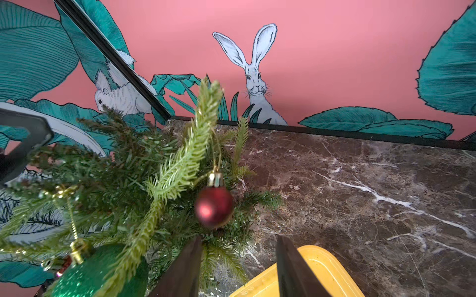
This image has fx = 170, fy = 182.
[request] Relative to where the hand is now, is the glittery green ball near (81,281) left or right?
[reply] To line up with the glittery green ball near (81,281), the gripper must shift left.
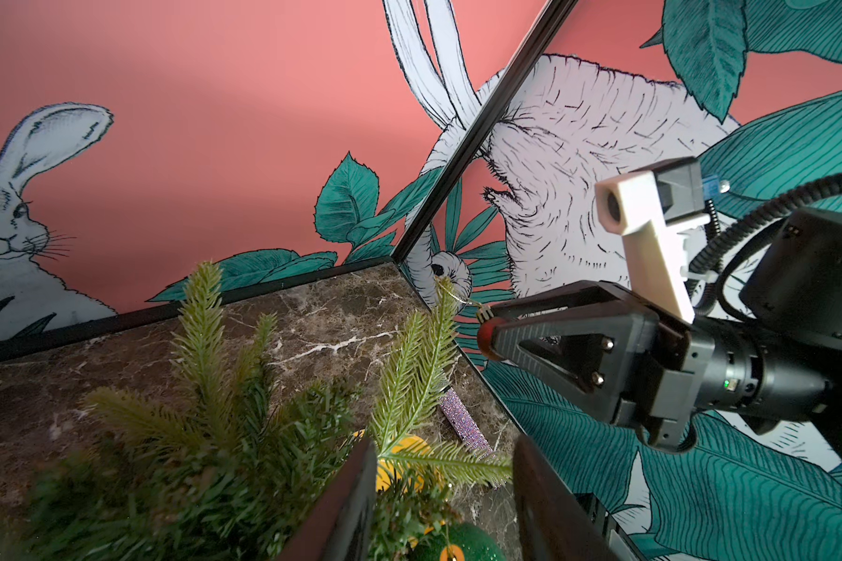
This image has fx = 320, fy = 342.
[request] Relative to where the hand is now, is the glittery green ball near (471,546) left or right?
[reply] To line up with the glittery green ball near (471,546), the gripper must shift right.
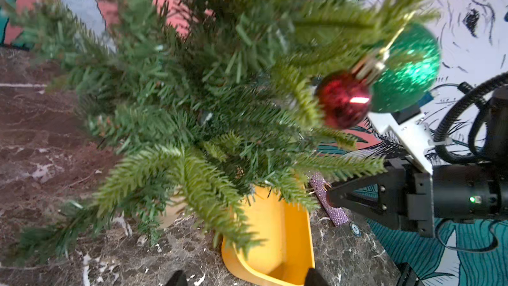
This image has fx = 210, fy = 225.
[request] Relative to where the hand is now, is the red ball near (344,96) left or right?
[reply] To line up with the red ball near (344,96), the gripper must shift right.
